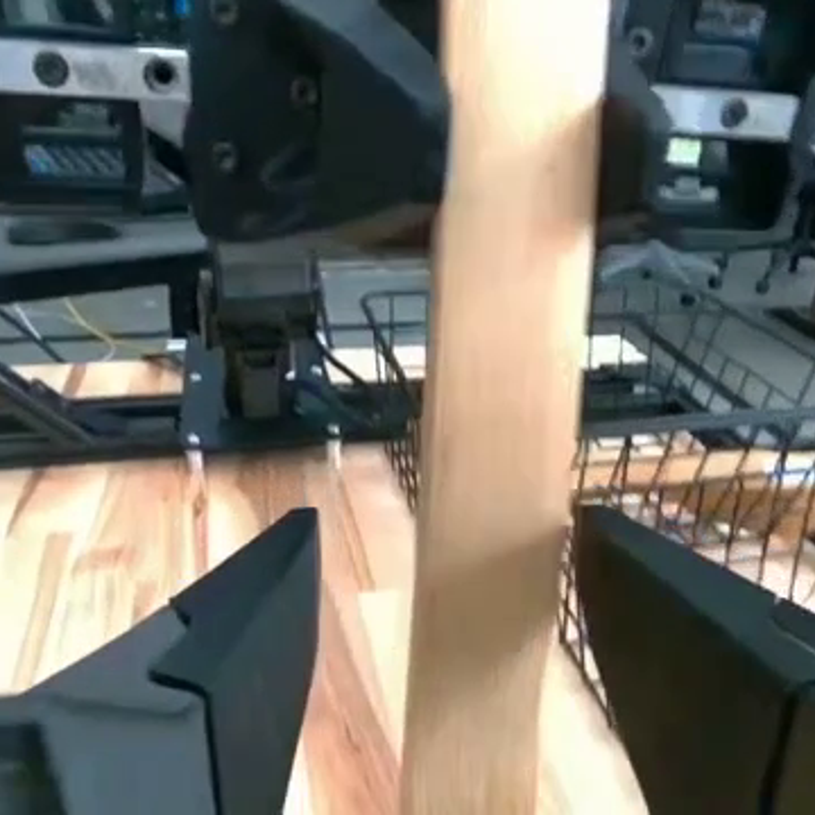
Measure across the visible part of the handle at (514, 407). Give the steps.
Real size ≈ 2.1 cm
Edge pixels: (423, 403), (577, 411)
Apparent size = √((577 - 423)² + (411 - 403)²) = 154 px
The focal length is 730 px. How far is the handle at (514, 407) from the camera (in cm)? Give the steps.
Depth = focal length · real size / apparent size = 730 · 2.1 / 154 = 10.0 cm
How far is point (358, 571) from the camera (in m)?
0.46
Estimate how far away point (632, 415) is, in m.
0.63
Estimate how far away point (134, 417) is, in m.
0.59
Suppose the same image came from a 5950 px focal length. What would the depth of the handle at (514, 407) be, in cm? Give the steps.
Depth = focal length · real size / apparent size = 5950 · 2.1 / 154 = 81.1 cm
